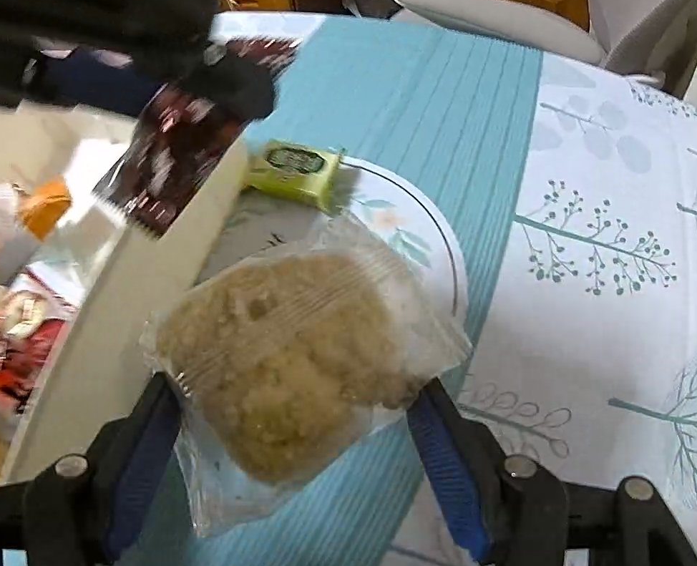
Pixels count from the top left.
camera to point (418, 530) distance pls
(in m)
Approximately 0.191 meters
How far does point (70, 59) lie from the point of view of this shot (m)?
Approximately 0.106 meters
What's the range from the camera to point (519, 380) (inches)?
Approximately 8.7 inches
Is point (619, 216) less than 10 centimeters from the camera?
No
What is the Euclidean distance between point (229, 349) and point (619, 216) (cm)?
Approximately 27.9 centimeters
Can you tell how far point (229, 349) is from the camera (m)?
Approximately 0.102 meters
